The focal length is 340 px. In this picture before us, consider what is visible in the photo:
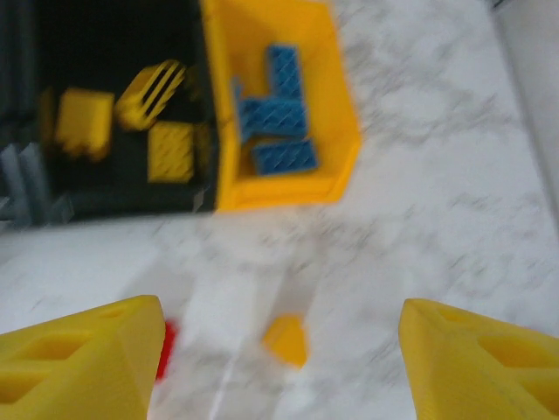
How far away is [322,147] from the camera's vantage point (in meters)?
0.331

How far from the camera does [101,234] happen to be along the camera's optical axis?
27.1 centimetres

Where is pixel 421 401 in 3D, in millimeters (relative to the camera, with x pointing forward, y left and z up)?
(82, -35, -47)

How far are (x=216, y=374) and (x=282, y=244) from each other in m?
0.125

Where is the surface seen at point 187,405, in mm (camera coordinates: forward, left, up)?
(265, 71, -154)

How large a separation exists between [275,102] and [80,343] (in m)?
0.292

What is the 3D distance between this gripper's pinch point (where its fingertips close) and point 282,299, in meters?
0.226

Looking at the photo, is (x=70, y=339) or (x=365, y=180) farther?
(x=365, y=180)

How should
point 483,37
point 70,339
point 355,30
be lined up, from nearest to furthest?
point 70,339 → point 355,30 → point 483,37

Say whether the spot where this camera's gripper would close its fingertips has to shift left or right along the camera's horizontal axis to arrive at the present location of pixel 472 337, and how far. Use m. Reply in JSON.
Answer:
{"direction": "right", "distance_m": 0.038}

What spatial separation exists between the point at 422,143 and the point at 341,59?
18.6 centimetres

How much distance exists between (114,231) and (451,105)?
0.449m

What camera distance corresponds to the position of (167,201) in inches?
10.20

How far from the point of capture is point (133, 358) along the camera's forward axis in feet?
0.256

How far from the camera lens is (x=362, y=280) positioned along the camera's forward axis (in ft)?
1.149

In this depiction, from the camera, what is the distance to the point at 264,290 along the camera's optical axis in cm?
31.0

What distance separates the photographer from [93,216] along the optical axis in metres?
0.241

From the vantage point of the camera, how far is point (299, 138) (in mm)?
337

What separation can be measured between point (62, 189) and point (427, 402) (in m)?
0.241

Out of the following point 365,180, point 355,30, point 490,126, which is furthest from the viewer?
point 490,126

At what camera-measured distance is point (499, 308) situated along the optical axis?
41.3 centimetres

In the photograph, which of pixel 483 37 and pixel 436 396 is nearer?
pixel 436 396

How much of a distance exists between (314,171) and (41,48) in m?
0.227

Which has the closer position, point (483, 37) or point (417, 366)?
point (417, 366)

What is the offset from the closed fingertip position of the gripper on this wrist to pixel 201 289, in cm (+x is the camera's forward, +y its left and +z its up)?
(19.4, 6.6, -3.9)

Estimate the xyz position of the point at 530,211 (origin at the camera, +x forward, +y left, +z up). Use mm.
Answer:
(480, -358, -4)

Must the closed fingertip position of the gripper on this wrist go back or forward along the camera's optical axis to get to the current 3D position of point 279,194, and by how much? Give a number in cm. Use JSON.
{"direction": "forward", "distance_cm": 20.4}
